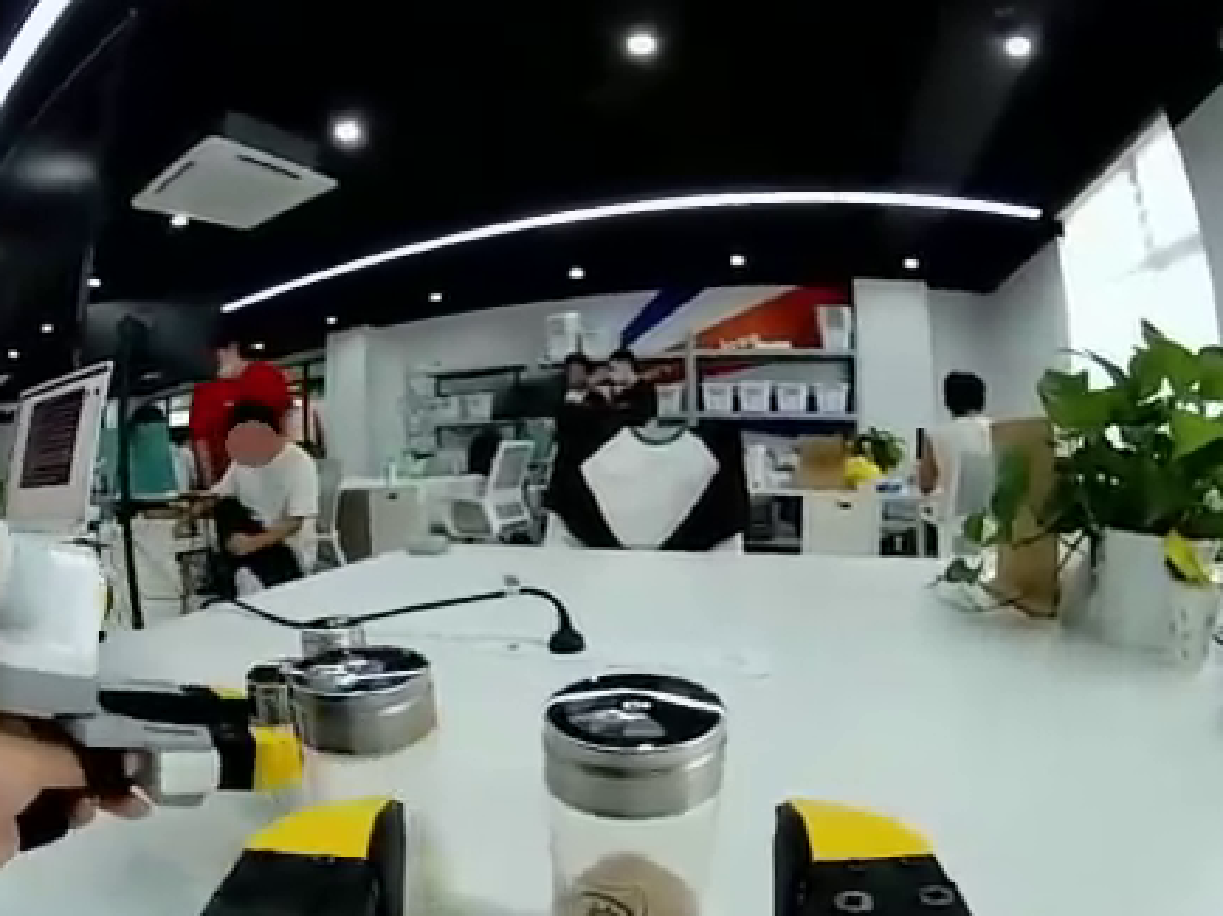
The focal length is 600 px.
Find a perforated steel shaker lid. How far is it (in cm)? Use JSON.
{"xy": [635, 739], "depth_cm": 14.8}
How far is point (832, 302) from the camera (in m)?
4.65
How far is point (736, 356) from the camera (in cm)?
480.7
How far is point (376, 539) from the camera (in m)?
3.48
